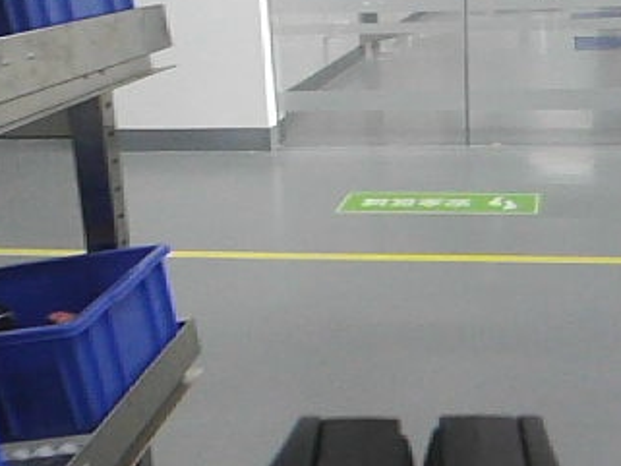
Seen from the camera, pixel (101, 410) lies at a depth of 1.4 m.
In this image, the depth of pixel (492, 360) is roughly 2.3 m.
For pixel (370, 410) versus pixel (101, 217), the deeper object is pixel (370, 410).
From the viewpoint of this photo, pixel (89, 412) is 1.4 m away.
